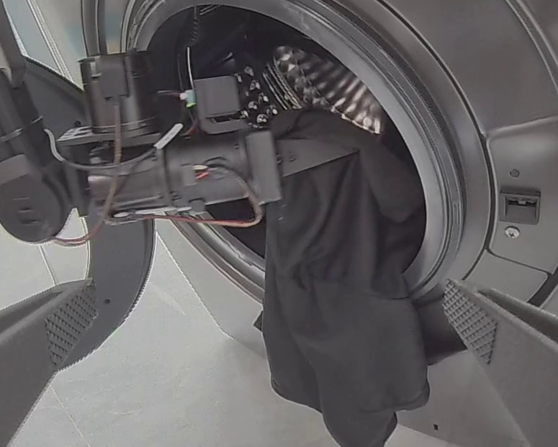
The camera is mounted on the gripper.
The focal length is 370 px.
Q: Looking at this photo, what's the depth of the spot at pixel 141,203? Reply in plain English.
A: Relative to the camera, the spot at pixel 141,203 sits at a depth of 26.4 centimetres.
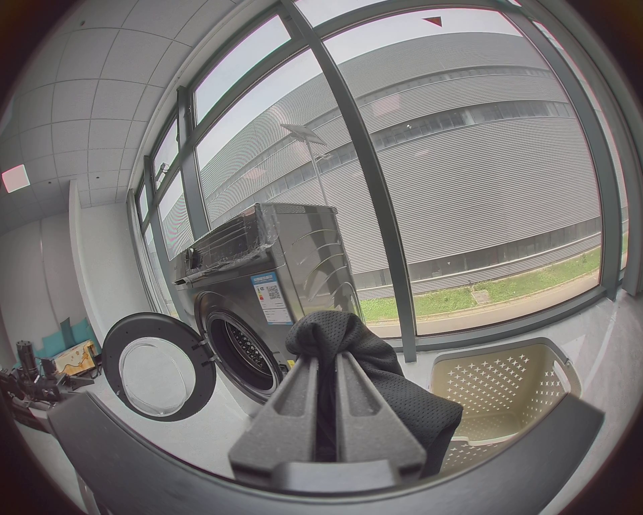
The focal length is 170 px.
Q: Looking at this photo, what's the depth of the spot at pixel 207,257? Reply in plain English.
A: Relative to the camera, the spot at pixel 207,257 sits at a depth of 38.3 centimetres.
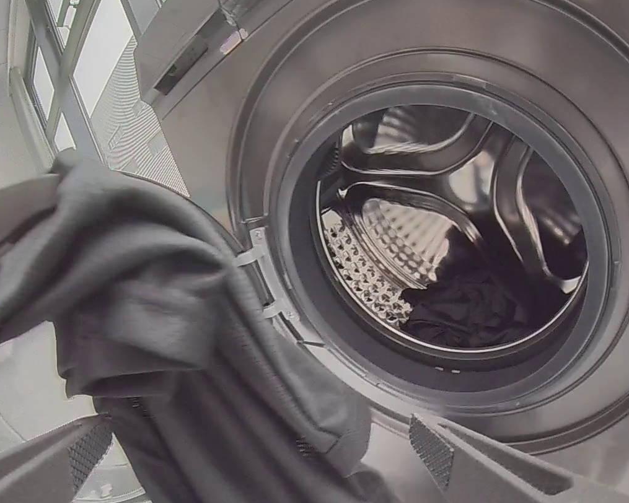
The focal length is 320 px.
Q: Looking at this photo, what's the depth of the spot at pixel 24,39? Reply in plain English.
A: Relative to the camera, the spot at pixel 24,39 sits at a depth of 204.9 centimetres.
